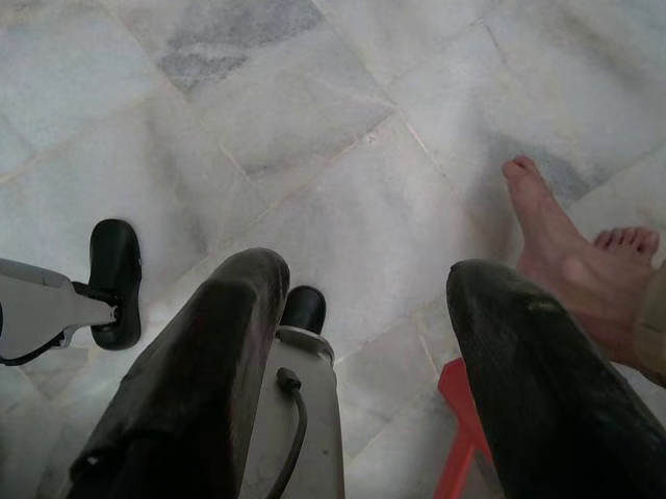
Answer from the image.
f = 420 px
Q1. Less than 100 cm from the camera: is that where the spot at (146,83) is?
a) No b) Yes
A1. b)

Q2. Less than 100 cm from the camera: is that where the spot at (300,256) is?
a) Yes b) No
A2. a)

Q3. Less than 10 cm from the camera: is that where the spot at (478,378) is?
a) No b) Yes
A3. b)

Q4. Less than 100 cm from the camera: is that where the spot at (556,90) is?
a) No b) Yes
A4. b)

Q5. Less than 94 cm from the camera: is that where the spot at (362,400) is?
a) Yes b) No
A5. a)

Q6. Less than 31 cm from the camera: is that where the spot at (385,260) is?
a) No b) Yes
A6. a)

